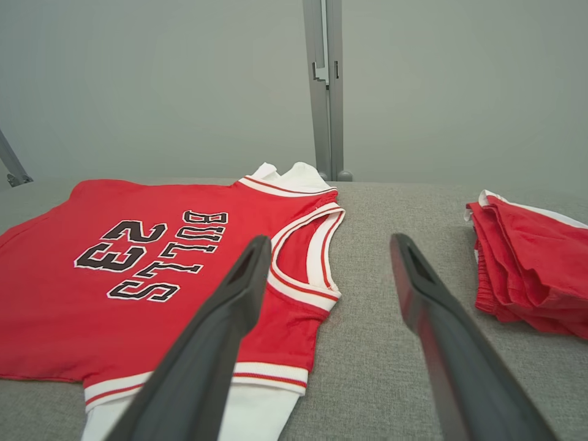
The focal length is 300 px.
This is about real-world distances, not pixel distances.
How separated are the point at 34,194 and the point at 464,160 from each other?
0.853 metres

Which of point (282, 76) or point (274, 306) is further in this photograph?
point (282, 76)

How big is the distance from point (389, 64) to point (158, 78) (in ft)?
1.658

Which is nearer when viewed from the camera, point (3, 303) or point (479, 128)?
point (3, 303)

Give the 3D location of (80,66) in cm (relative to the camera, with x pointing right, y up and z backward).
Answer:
(-47.9, 34.7, -70.0)

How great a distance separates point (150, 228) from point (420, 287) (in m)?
0.361

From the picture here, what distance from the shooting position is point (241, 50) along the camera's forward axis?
63.4 cm

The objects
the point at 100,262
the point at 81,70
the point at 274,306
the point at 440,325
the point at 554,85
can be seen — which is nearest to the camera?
the point at 440,325

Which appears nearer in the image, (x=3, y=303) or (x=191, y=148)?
(x=3, y=303)

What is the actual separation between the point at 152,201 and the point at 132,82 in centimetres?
43.6

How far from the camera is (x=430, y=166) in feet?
2.304

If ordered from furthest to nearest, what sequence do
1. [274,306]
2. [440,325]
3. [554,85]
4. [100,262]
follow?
1. [554,85]
2. [100,262]
3. [274,306]
4. [440,325]

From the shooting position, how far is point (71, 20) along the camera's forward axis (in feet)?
2.118

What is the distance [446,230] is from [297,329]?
8.30 inches

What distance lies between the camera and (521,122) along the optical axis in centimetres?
60.3

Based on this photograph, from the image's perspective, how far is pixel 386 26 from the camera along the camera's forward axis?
1.843 feet

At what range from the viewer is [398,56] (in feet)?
1.922

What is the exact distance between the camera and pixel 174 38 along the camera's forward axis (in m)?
0.640

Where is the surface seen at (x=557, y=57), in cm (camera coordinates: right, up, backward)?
(50.2, 31.1, -52.0)

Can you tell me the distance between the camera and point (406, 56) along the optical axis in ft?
1.915

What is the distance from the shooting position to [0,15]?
0.653 metres

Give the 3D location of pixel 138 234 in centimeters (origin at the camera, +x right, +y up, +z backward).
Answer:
(-18.2, -1.6, -36.9)

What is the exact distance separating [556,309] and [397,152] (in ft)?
1.832
